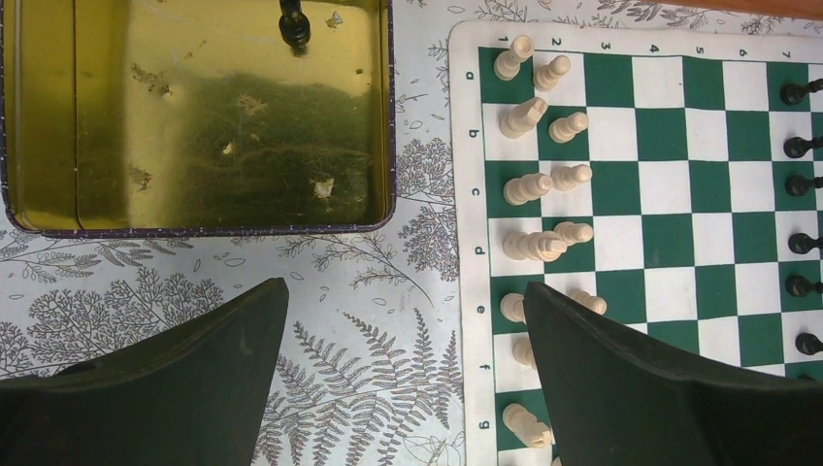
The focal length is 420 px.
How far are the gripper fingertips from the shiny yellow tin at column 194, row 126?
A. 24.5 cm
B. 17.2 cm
B. 17.2 cm
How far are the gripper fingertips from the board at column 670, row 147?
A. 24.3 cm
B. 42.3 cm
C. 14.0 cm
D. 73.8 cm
A. 24.3 cm
